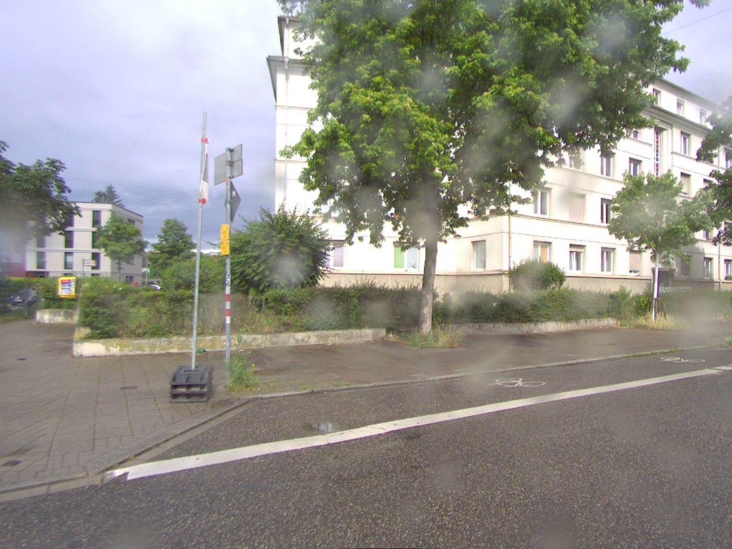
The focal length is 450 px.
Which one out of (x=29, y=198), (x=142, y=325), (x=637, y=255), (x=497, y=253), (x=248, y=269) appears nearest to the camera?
(x=142, y=325)

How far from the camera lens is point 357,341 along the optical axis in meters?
11.0

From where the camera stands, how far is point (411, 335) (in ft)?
36.2

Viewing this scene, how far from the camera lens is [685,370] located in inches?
297

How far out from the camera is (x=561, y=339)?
40.4 ft

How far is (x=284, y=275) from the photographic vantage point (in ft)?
47.9

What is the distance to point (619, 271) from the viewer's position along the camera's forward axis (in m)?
29.1

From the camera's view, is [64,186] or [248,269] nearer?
[248,269]

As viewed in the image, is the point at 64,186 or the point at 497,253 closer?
the point at 64,186

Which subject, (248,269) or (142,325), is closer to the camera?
(142,325)

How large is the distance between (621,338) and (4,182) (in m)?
22.0

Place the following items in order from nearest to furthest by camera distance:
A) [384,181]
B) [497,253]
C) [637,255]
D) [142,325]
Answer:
[142,325]
[384,181]
[497,253]
[637,255]

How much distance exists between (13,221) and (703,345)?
80.8 ft

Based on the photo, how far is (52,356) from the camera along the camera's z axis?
827 centimetres

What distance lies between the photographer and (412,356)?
9.37m

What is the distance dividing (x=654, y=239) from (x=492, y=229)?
28.7ft

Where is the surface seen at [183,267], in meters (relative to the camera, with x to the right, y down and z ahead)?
(-9.57, -0.35, 24.18)

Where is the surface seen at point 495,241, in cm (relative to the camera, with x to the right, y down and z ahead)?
(700, -171, 2401)

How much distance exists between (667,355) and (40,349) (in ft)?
42.2

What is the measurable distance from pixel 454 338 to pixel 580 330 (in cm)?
554

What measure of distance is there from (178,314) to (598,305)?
46.7ft

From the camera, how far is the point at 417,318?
450 inches

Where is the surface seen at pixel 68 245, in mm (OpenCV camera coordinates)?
(-41854, -3883, 65721)
